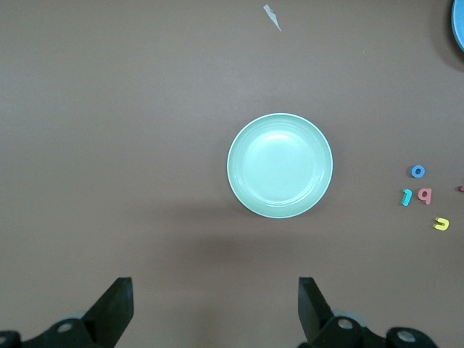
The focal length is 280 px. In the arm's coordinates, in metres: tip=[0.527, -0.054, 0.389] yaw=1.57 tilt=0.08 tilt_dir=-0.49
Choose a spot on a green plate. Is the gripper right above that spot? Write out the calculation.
Green plate: pixel (279, 159)
Going straight down, the gripper lands at: (235, 179)
Offset right in the picture ≈ 0.084 m
Offset up in the picture ≈ 0.035 m
Picture right, in the arm's axes = (cos(yaw), sin(yaw)) = (cos(1.57), sin(1.57)) = (0.001, 1.000)
Picture up, in the arm's axes = (-sin(yaw), cos(yaw)) = (-1.000, 0.001)
Move = offset right · picture right + offset up · picture up = 0.084 · (0.001, 1.000) + 0.035 · (-1.000, 0.001) = (-0.035, 0.084) m
New position = tip + move = (0.527, -0.054) + (-0.035, 0.084) = (0.492, 0.030) m
Length of the move = √((-0.035)² + 0.084²) = 0.091 m
Lined up (within 0.02 m)? 0.091 ≥ 0.02, so no
